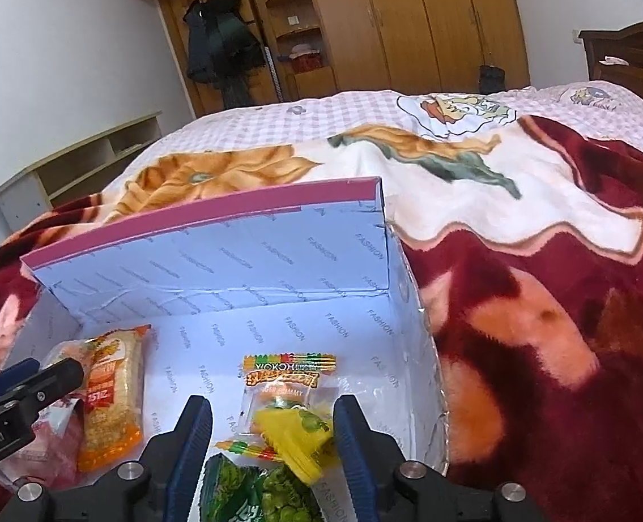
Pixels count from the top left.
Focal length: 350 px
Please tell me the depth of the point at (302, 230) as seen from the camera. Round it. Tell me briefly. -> In camera coordinates, the point at (302, 230) has a depth of 0.2 m.
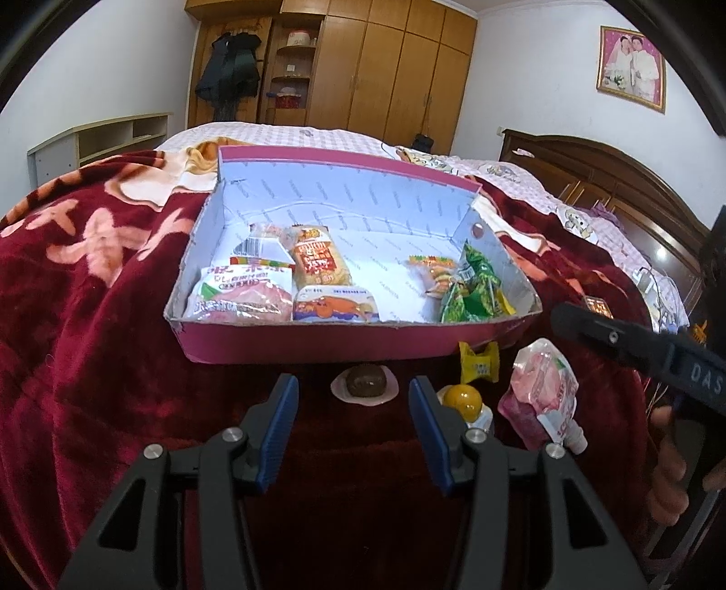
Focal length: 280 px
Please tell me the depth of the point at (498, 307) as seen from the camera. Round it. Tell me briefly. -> In camera coordinates, the point at (498, 307) has a depth of 0.2 m.
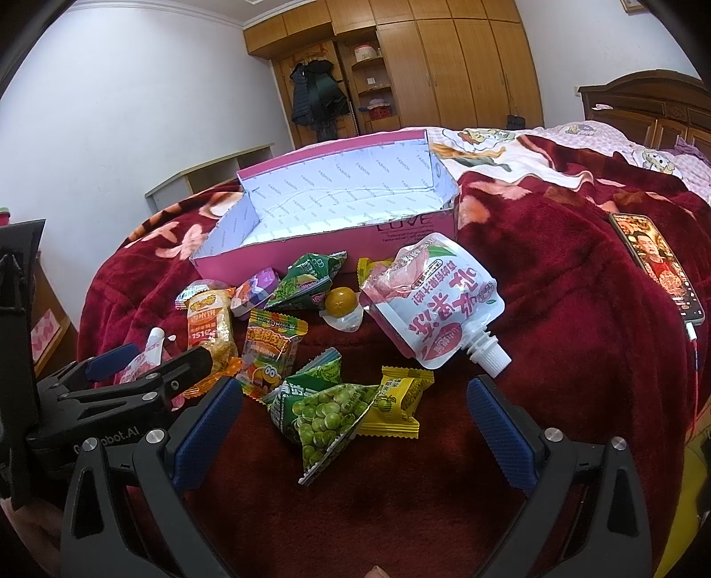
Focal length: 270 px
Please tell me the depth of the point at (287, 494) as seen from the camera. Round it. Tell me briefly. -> In camera coordinates, the point at (287, 494) has a depth of 0.1 m.
